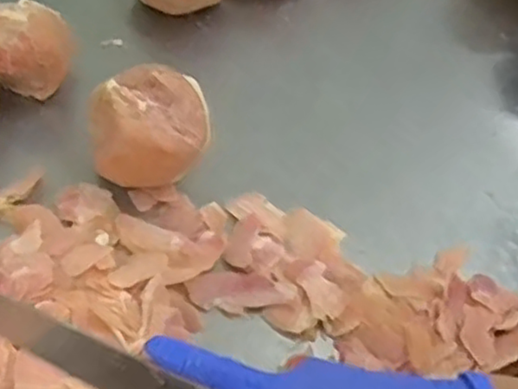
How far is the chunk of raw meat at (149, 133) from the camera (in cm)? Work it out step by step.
Edge pixels: (149, 64), (149, 188)
True size ~ 12.2 cm
Size in the image = 188 - 64 = 124 px
Focal length ~ 680 px
Distance from the camera = focal length * true size / size in the image = 680 * 12.2 / 124 = 66.9 cm
